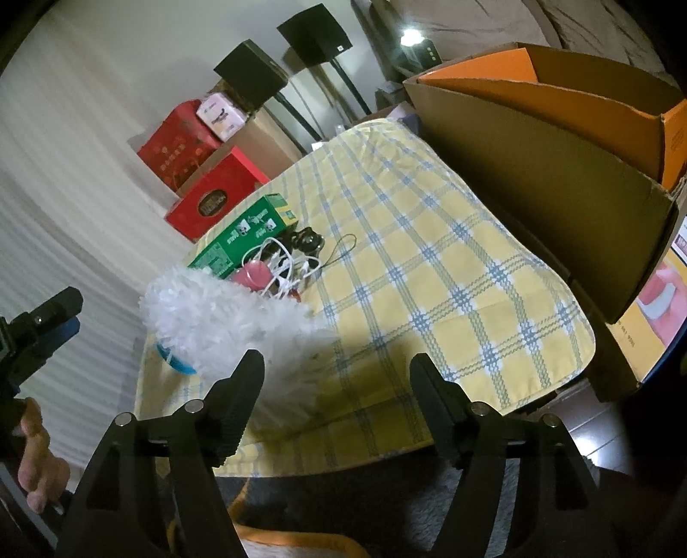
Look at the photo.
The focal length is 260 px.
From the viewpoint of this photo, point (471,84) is 15.5 centimeters away.
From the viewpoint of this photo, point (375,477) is 13.5 centimeters away.
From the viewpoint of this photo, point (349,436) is 14.9 centimeters away.
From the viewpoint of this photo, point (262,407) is 15.1 centimeters away.
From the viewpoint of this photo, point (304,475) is 15.5 centimeters away.
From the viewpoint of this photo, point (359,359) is 16.8 centimeters away.
